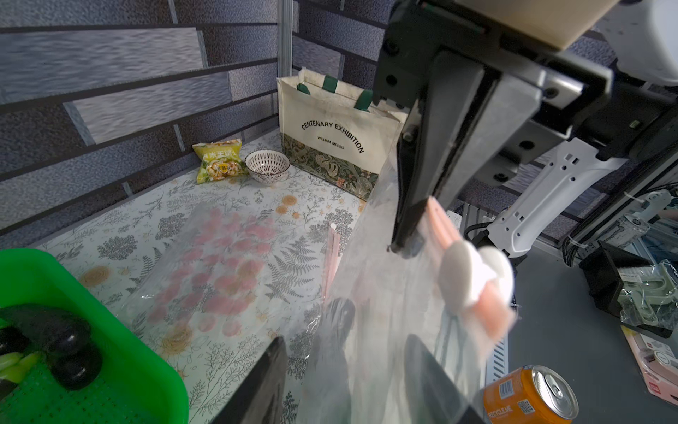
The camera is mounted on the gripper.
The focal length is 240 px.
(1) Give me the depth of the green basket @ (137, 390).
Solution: 30 centimetres.
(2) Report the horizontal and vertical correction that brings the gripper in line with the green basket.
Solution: Left 26 centimetres, down 24 centimetres.
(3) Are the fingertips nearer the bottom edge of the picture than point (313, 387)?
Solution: No.
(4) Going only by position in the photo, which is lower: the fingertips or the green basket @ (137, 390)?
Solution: The green basket @ (137, 390).
